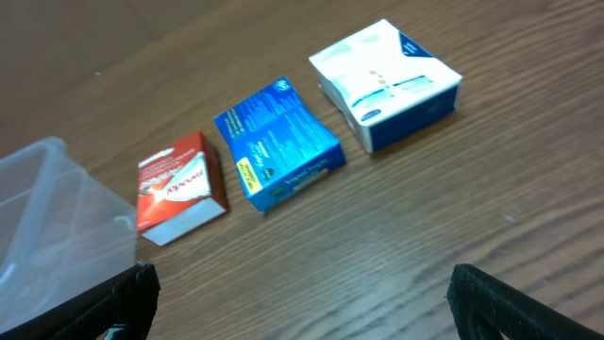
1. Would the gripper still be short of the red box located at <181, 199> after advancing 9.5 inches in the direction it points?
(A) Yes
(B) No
(B) No
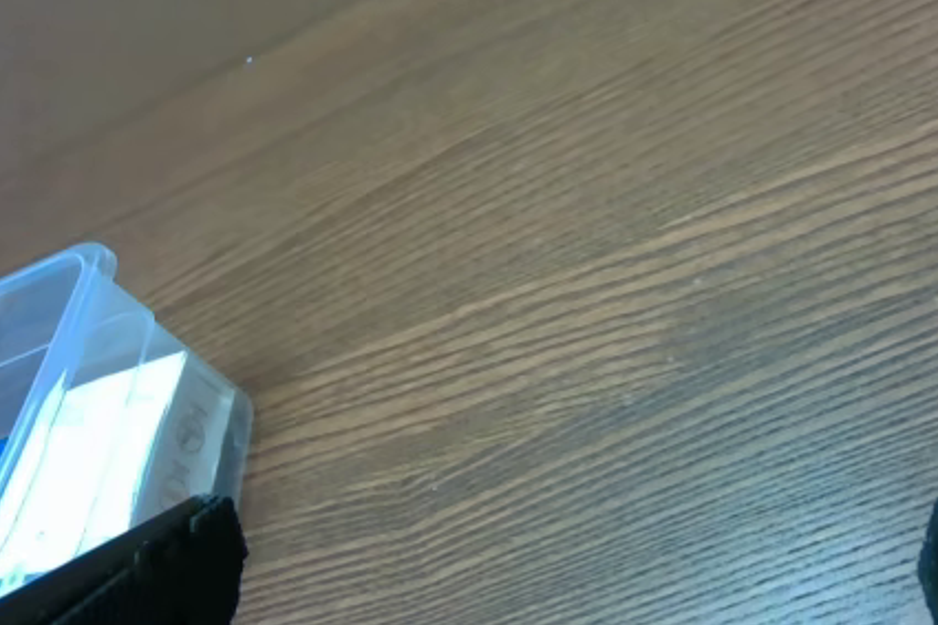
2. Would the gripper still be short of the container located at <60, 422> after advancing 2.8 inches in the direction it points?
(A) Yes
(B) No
(A) Yes
